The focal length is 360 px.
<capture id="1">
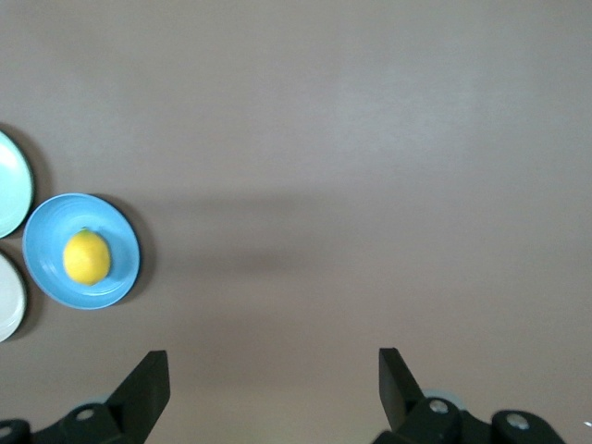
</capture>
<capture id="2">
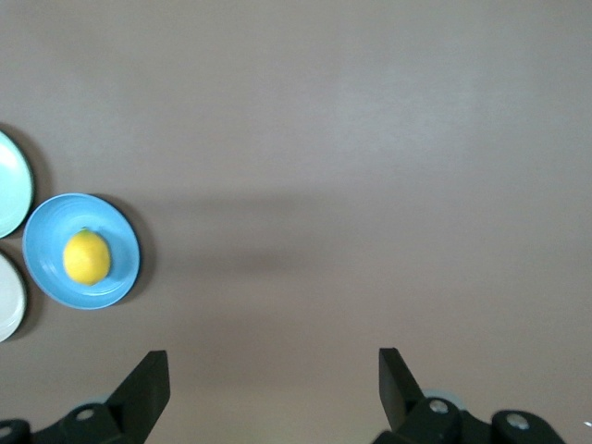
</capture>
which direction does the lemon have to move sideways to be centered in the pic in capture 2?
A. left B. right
B. right
